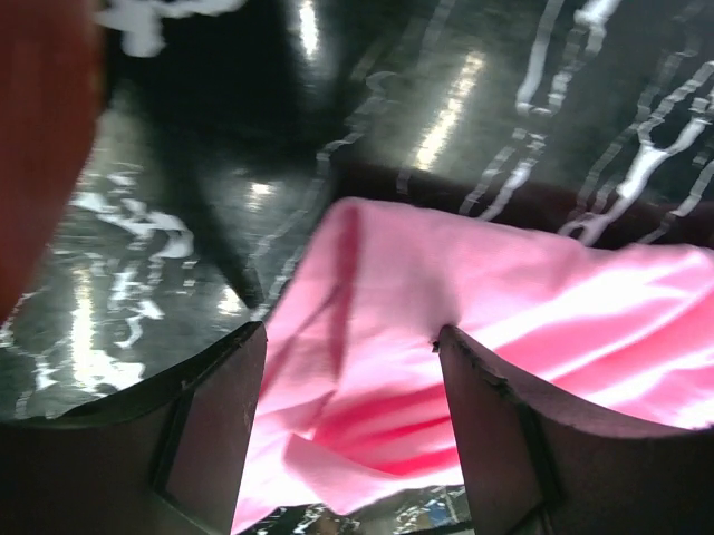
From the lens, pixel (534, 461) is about 71 mm away.
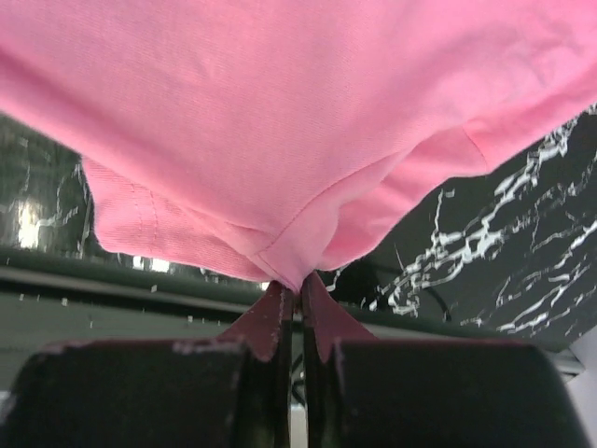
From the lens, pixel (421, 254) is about 284 mm away.
